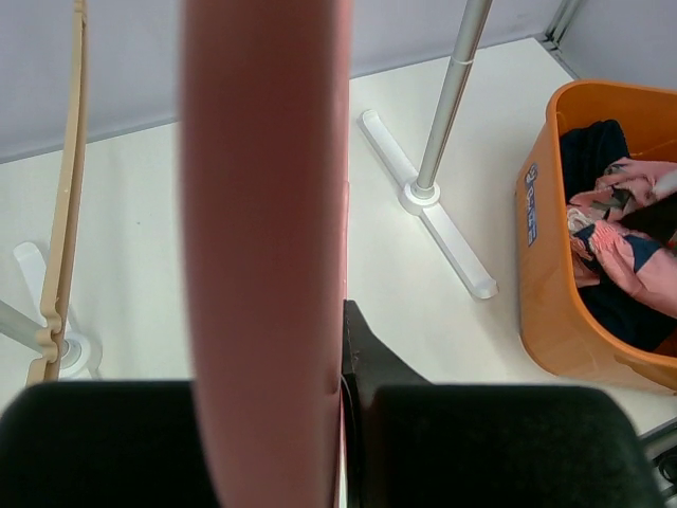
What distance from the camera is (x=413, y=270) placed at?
585 millimetres

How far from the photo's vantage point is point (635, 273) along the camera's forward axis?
0.43 m

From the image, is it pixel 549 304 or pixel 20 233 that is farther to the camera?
pixel 20 233

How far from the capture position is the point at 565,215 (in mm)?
439

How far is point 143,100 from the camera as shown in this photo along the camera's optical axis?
2.223 feet

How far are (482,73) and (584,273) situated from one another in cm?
49.4

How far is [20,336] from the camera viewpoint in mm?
400

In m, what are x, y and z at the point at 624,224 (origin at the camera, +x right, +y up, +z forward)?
(0.334, 0.039, 0.479)

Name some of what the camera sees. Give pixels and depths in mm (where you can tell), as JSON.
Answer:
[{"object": "tan hanger", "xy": [70, 191]}, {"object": "pink hanger", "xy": [266, 212]}, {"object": "orange basket", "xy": [542, 266], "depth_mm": 481}]

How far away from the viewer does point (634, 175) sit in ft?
1.61

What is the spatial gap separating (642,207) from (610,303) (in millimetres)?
115

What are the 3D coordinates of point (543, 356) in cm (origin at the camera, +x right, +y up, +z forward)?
(24.7, -12.0, 49.9)

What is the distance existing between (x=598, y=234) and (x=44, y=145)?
819 millimetres

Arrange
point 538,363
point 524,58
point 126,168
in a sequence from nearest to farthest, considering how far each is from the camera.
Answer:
point 538,363 → point 126,168 → point 524,58

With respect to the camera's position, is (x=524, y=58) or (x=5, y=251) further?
(x=524, y=58)

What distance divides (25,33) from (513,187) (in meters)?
0.73

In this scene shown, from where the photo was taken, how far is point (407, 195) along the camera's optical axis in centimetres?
61.9

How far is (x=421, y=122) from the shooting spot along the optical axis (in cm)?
72.6
